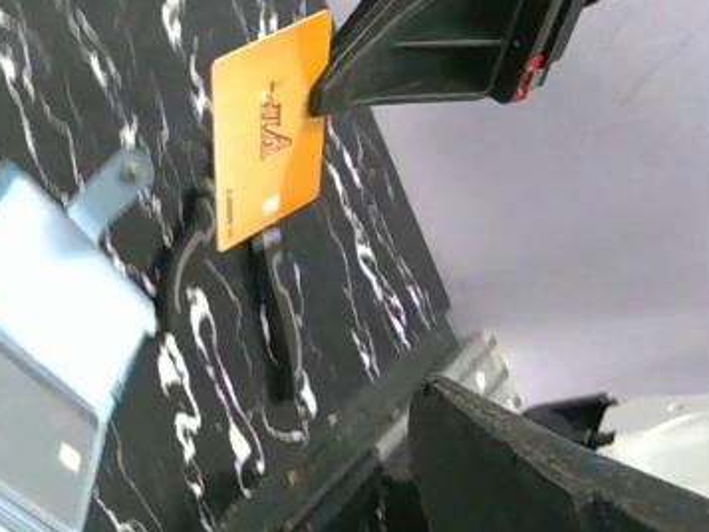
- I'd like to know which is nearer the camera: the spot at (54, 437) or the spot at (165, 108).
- the spot at (54, 437)
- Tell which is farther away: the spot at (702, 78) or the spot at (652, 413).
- the spot at (702, 78)
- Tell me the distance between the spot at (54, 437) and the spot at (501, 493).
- 25.1 cm
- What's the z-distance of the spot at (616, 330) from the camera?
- 76.2 cm
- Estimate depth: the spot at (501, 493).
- 11.5 cm
